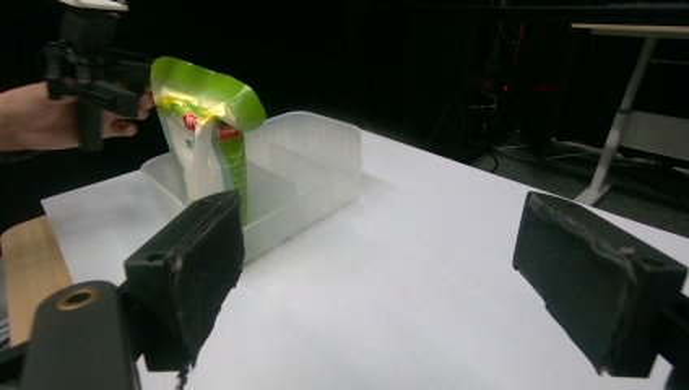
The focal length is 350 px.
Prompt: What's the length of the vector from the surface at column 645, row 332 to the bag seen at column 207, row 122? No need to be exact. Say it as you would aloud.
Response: Thirty-two centimetres.

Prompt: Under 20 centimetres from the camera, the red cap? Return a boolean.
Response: Not found.

